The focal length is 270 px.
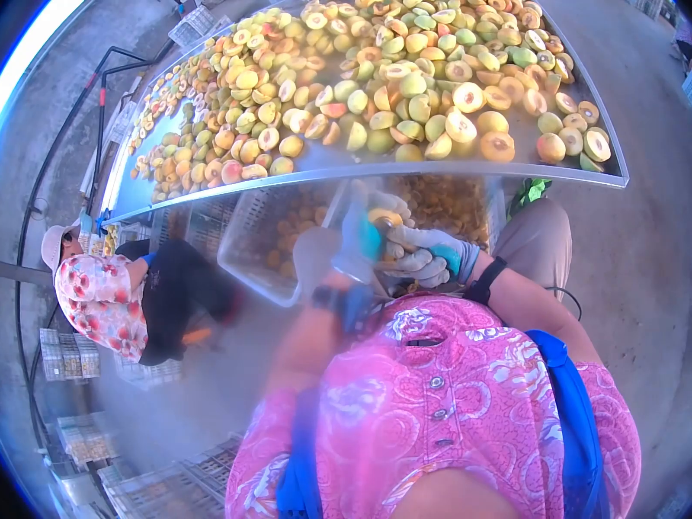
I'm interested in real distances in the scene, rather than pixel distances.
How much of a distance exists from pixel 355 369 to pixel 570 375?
8.66 inches

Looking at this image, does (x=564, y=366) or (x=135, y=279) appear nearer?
(x=564, y=366)

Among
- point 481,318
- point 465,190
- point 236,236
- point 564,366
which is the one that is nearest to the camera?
point 564,366

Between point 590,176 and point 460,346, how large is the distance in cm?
42.2

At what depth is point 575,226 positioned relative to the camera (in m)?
0.63

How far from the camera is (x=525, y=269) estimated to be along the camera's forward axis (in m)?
0.38

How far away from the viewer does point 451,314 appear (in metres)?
0.33

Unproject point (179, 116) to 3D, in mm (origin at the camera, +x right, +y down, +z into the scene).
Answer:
(-794, -670, 934)

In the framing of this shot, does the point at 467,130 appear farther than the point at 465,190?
No

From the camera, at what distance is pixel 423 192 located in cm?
74.7

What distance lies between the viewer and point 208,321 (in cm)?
115.1

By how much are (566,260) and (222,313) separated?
1.28m

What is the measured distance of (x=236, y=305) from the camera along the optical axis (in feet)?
3.70

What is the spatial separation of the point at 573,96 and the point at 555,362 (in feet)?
2.26

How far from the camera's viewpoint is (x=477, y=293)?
37.0cm

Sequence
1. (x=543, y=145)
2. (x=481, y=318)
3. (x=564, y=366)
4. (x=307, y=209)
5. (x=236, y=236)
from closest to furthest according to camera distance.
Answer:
(x=564, y=366) < (x=481, y=318) < (x=543, y=145) < (x=236, y=236) < (x=307, y=209)

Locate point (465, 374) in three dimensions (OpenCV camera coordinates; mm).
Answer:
(113, 110, 218)

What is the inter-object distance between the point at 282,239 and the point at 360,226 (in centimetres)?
68.4

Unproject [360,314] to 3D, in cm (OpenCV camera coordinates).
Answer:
(2.0, 7.6, 36.3)

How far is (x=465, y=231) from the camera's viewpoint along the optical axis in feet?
2.19

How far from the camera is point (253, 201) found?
0.86m

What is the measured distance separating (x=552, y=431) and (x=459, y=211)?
0.63 metres

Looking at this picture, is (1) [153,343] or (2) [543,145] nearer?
(2) [543,145]
